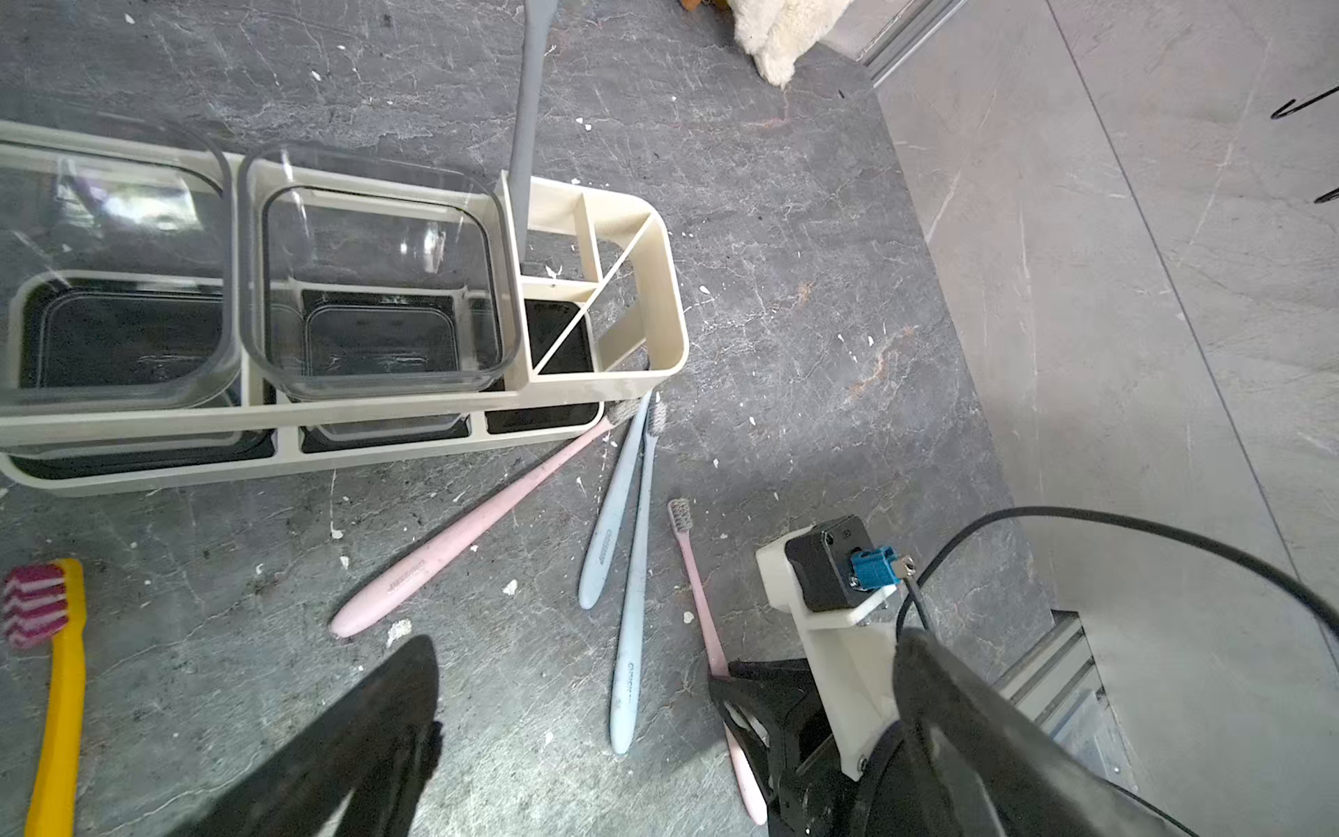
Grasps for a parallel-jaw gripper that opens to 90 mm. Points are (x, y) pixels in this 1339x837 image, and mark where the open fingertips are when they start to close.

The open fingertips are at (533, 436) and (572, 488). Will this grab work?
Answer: No

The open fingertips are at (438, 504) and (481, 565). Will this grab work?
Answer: Yes

